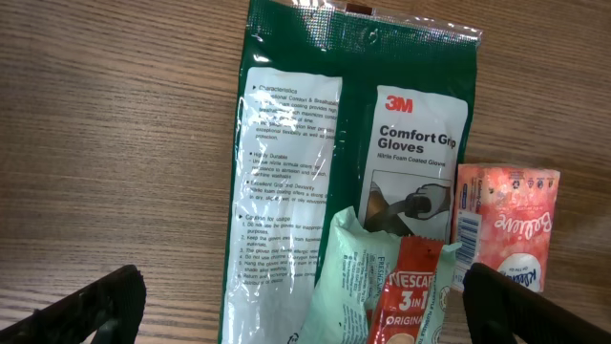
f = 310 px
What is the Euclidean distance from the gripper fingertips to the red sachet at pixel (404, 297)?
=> 5.9 cm.
